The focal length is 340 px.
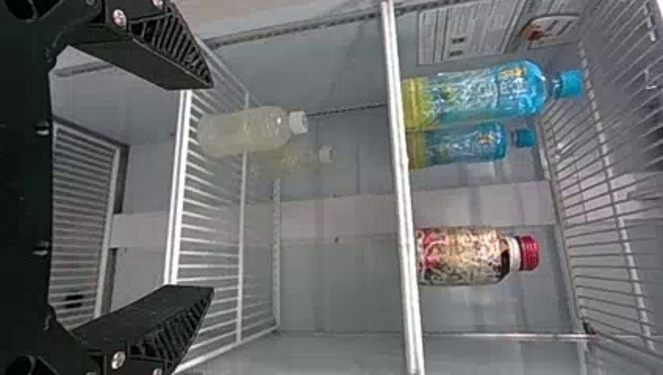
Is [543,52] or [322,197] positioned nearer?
[543,52]

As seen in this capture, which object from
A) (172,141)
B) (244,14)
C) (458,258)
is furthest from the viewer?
(172,141)

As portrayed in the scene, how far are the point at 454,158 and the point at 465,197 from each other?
0.494ft

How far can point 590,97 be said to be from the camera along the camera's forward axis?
1.677 ft

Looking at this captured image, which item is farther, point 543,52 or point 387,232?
point 387,232

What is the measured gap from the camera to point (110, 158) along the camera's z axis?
0.875 m

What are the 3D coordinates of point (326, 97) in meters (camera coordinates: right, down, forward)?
(-0.022, -0.180, 0.690)

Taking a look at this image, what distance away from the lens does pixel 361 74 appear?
0.611 metres

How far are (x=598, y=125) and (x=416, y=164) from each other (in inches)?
10.49

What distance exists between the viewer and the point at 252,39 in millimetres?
511

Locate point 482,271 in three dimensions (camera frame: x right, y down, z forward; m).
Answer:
(0.153, 0.090, 0.356)

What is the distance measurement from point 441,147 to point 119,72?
56.4cm

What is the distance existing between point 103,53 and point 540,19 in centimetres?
55.7

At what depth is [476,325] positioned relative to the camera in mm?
635

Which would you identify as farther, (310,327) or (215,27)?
(310,327)

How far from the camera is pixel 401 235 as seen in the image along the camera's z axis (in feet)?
1.145

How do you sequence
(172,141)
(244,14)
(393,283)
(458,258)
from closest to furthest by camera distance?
(458,258) < (244,14) < (393,283) < (172,141)

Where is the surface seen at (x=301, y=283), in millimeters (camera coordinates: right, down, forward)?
(-76, 209, 725)

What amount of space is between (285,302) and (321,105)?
0.427m

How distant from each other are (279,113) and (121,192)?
654 millimetres

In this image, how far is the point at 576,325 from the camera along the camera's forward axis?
0.590 m

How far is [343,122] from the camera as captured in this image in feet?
2.541

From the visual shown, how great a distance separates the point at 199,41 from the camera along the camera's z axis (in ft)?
1.628
